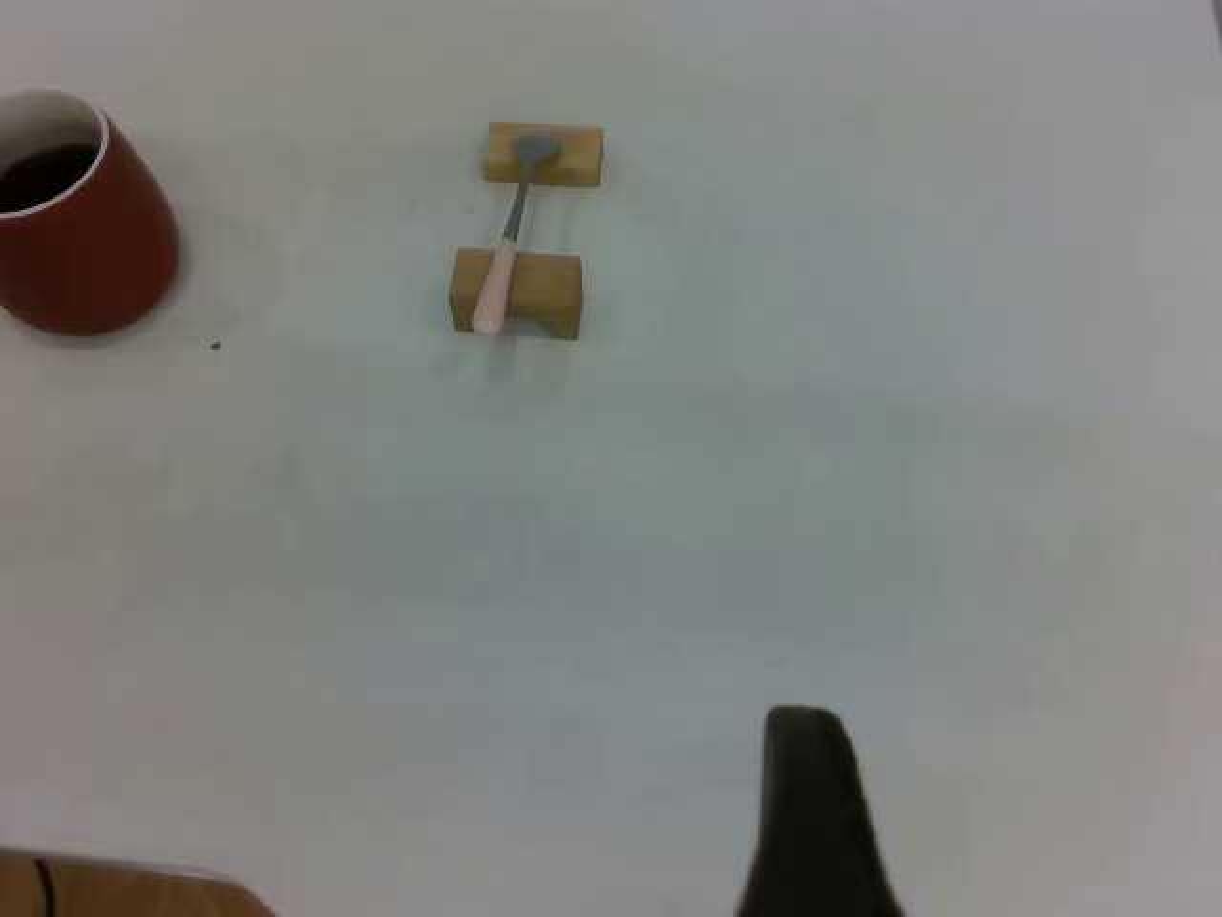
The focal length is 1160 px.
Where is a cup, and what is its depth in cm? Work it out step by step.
Location: (77, 237)
Endpoints: (90, 106), (90, 337)
Size in the image = 337 − 106 = 231 px
Real size ≈ 10.7 cm
Depth = focal length × real size ÷ size in the image = 1160 × 10.7 ÷ 231 = 53.7 cm
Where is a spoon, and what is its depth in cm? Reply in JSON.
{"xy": [505, 251], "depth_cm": 55.5}
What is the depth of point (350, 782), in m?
0.46
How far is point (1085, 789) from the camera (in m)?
0.47
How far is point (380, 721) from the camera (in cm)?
47.5
